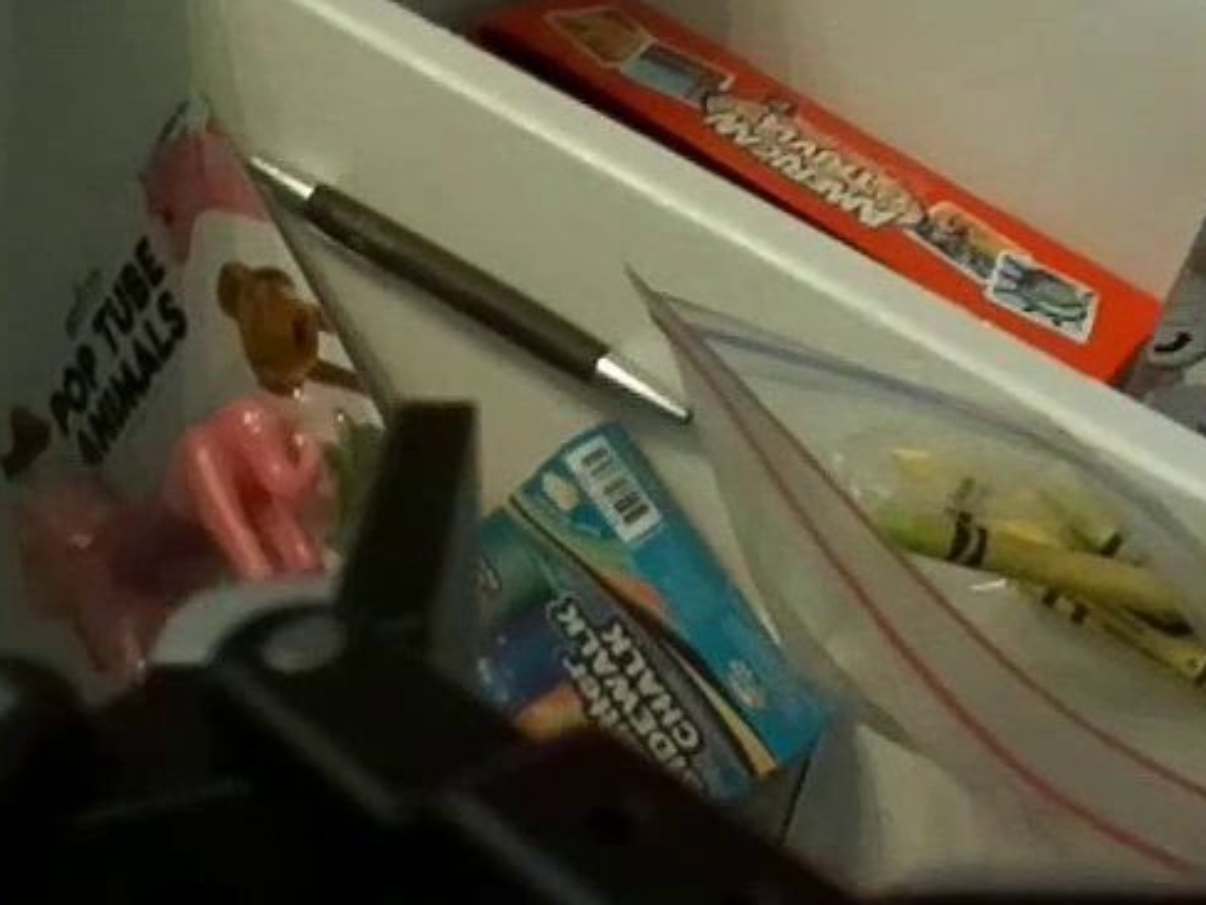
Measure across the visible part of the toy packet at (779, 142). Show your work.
Physical span ≈ 26.8 cm
Endpoints: (525, 3), (1141, 340)
Span in pixels = √((1141 − 525)² + (340 − 3)²) = 702 px
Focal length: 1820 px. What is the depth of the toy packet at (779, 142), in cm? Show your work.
Distance = focal length × physical span / span in pixels = 1820 × 26.8 / 702 = 69.5 cm
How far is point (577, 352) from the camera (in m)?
0.431
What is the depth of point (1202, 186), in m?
0.635
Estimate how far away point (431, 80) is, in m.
0.436
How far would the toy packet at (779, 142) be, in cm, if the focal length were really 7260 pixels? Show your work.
Distance = focal length × physical span / span in pixels = 7260 × 26.8 / 702 = 277.2 cm
